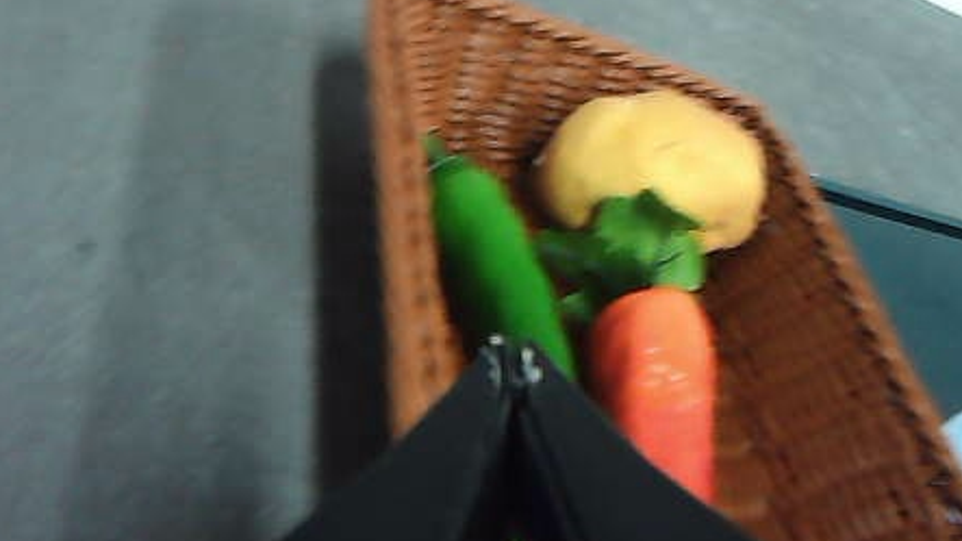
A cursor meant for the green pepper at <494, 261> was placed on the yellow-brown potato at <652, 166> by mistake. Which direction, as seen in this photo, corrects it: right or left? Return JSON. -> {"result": "left"}
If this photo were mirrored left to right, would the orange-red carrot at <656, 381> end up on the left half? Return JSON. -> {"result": "yes"}
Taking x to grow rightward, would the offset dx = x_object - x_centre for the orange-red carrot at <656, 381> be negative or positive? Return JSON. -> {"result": "positive"}
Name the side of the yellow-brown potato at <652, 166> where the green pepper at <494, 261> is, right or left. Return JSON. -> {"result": "left"}
